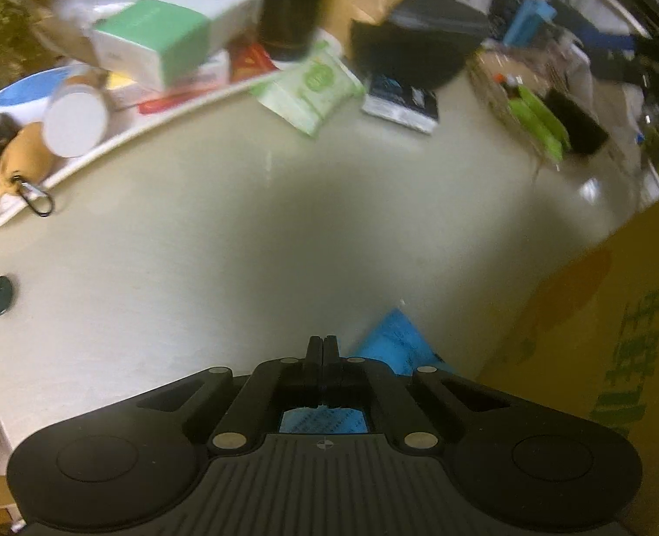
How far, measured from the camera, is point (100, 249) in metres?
0.181

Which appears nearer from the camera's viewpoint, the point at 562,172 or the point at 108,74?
the point at 108,74

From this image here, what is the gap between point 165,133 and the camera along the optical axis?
0.226m

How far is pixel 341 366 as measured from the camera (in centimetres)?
10.7

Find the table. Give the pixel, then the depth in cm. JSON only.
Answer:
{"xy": [223, 250], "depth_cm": 20.3}

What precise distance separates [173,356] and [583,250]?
0.420 m

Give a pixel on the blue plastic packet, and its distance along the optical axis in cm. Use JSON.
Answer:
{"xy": [395, 339], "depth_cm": 19.4}

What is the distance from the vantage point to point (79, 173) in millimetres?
194

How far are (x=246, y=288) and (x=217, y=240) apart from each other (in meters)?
0.039

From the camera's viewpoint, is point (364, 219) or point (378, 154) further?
point (378, 154)

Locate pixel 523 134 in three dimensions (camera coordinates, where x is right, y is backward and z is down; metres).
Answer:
(0.245, -0.329, -0.168)

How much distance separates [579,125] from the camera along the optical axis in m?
0.337

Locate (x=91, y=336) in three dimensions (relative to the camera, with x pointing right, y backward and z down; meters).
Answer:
(-0.149, -0.159, 0.043)

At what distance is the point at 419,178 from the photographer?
0.269m

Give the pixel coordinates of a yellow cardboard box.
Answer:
[589, 350]

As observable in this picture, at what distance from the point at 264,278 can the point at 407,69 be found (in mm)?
256

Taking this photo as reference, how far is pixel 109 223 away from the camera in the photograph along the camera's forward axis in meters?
0.189

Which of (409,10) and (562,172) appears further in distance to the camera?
(562,172)

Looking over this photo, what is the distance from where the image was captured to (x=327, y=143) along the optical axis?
0.850 ft

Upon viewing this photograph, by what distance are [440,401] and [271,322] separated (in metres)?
0.134
